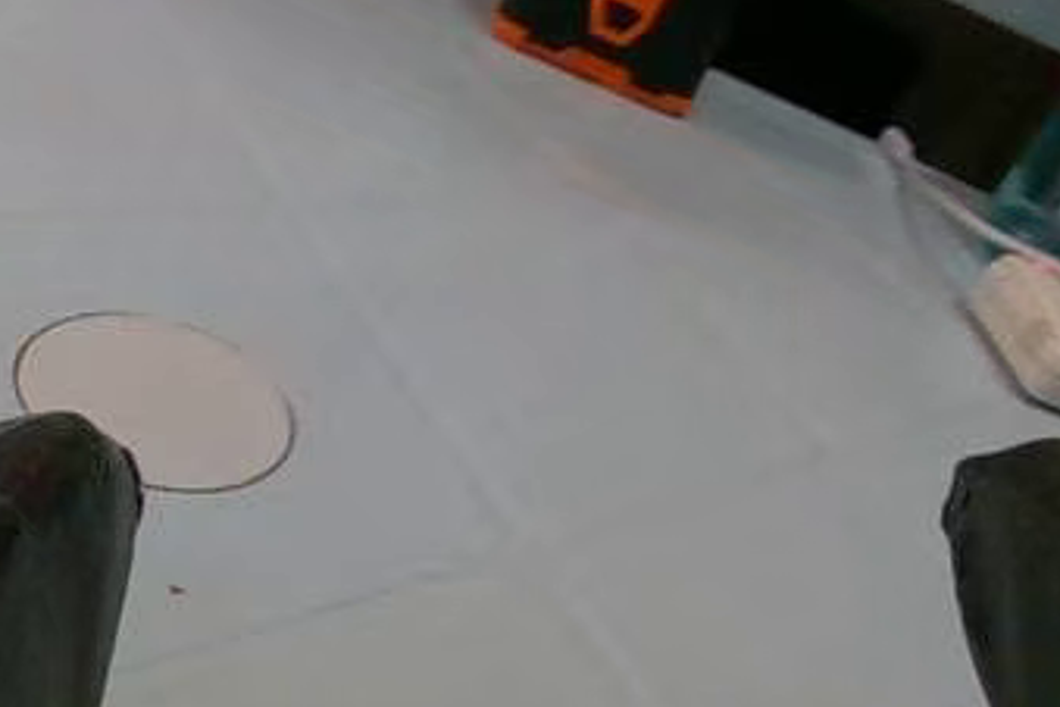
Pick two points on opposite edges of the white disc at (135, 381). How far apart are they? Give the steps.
Real size: about 4.9 cm
Edge pixels: (47, 326), (275, 469)
Apparent size = sqrt((275 - 47)^2 + (469 - 326)^2) = 269 px
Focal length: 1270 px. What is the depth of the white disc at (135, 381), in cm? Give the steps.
Depth = focal length * real size / apparent size = 1270 * 4.9 / 269 = 23.1 cm
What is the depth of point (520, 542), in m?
0.227
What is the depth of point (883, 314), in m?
0.398
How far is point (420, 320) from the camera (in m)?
0.277
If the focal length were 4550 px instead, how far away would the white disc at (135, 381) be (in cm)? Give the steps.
Depth = focal length * real size / apparent size = 4550 * 4.9 / 269 = 82.9 cm
